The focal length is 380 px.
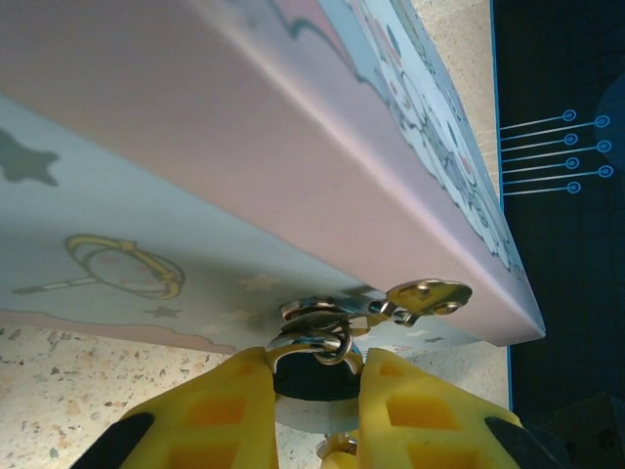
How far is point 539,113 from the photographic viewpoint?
59.8 cm

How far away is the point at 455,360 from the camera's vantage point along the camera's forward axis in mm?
374

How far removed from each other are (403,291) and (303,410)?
0.027 meters

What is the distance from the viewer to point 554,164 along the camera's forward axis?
22.93 inches

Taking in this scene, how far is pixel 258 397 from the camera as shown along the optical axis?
69 millimetres

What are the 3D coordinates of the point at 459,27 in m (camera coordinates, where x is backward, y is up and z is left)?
(-0.449, 0.246, -0.176)

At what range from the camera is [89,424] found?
11.5 cm

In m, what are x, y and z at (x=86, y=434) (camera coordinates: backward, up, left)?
(-0.115, -0.061, 0.069)

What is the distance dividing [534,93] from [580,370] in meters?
0.431

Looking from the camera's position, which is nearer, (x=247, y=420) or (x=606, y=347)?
(x=247, y=420)

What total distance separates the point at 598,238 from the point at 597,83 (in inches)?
9.00

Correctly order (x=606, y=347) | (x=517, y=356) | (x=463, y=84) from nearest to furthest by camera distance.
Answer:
(x=463, y=84) → (x=606, y=347) → (x=517, y=356)

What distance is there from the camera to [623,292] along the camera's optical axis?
1.717ft

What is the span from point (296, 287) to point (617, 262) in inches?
24.78

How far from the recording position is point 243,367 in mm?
79

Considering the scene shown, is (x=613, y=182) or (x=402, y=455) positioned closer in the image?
(x=402, y=455)

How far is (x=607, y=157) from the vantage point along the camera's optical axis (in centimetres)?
54.1

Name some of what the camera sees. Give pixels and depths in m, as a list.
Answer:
- small dark padlock (312, 379): 0.077 m
